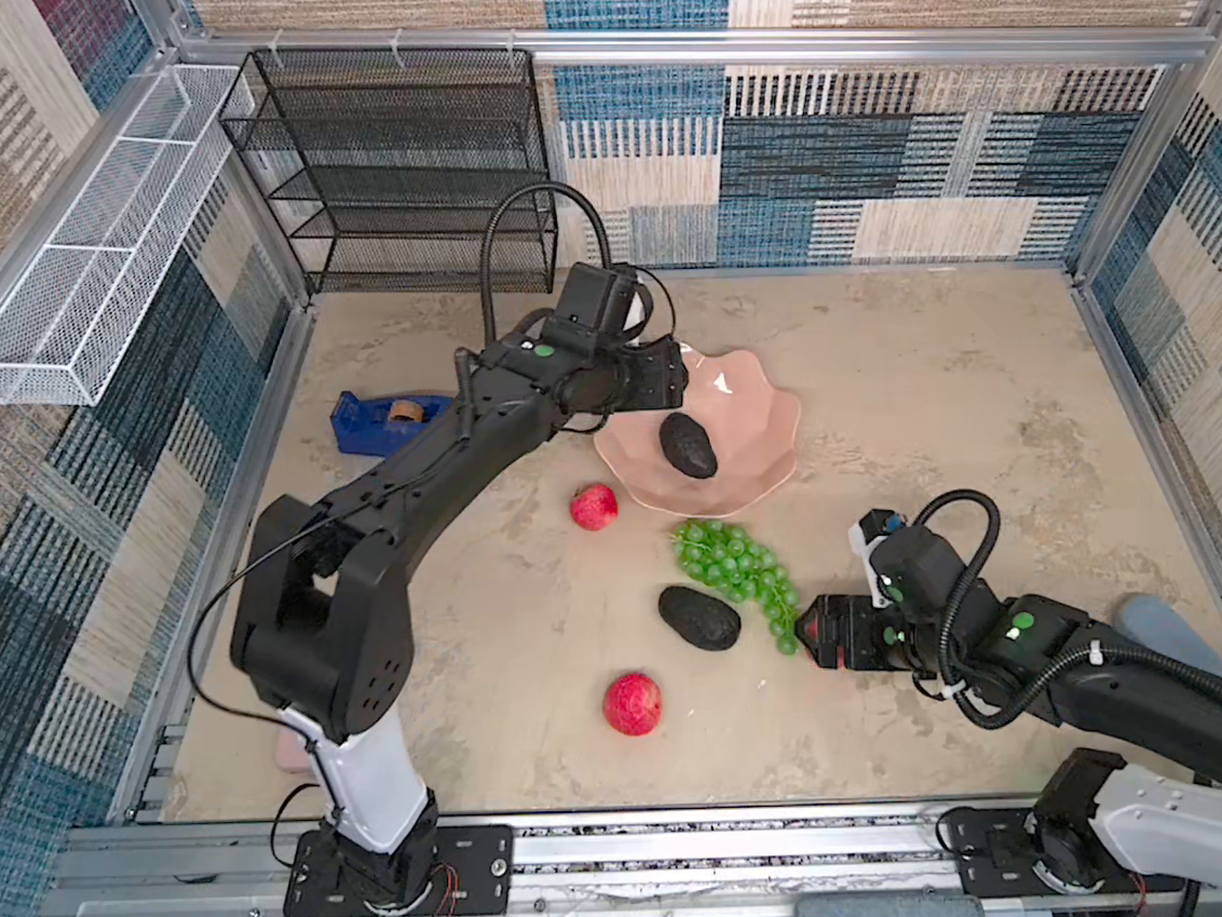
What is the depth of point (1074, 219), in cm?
121.8
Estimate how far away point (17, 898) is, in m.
0.71
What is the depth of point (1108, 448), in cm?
103.6
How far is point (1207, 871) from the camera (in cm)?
56.6
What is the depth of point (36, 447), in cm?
74.7
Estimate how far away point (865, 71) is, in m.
1.03
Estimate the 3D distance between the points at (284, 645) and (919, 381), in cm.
87.1
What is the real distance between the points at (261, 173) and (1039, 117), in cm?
104.6
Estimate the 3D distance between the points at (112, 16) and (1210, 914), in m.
1.38
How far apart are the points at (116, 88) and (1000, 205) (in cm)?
112.4
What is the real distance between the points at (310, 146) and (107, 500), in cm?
49.7
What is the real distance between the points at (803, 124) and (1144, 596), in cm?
69.7
